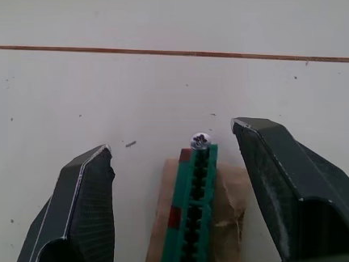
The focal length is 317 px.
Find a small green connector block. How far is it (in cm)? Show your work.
Position in the image: (196, 212)
Edge pixels: (171, 207), (212, 211)
Apparent size = sqrt((212 - 171)**2 + (211 - 207)**2) = 41 px
Actual size ~ 1.3 cm
Distance = focal length * actual size / apparent size = 317 * 1.3 / 41 = 10.1 cm
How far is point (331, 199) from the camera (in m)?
0.060
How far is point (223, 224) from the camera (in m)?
0.096
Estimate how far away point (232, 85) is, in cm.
13.2
